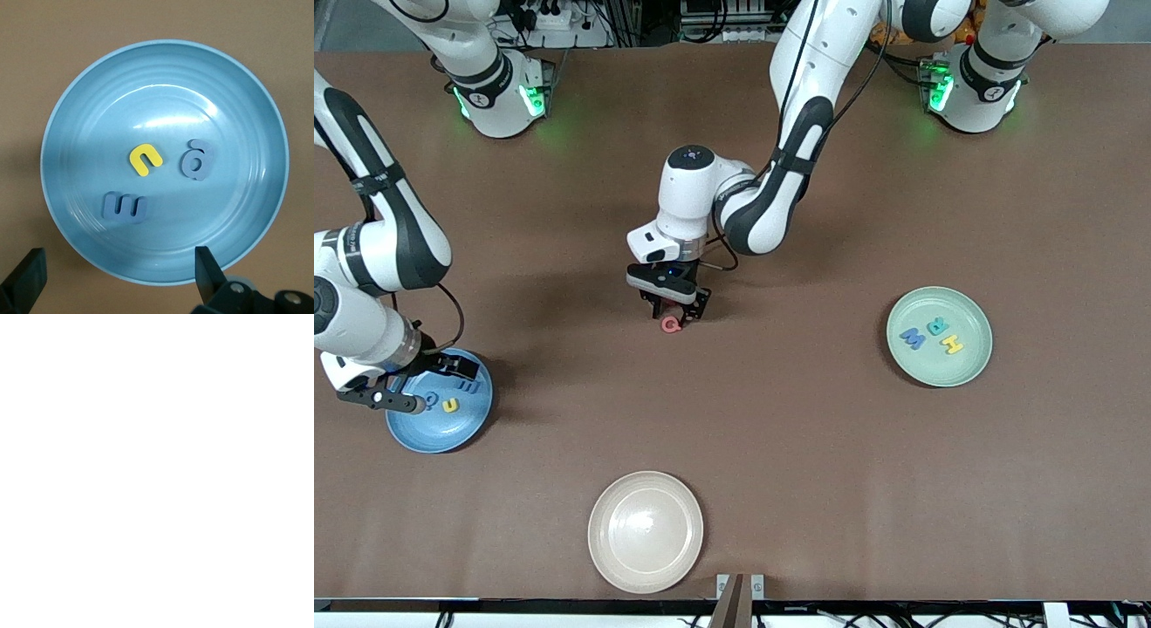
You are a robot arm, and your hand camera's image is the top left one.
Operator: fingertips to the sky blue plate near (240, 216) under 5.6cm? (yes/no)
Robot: no
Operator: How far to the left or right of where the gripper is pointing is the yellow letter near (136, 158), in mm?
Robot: 10mm to the right, roughly.
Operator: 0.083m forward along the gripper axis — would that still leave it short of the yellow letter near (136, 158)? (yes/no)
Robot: no
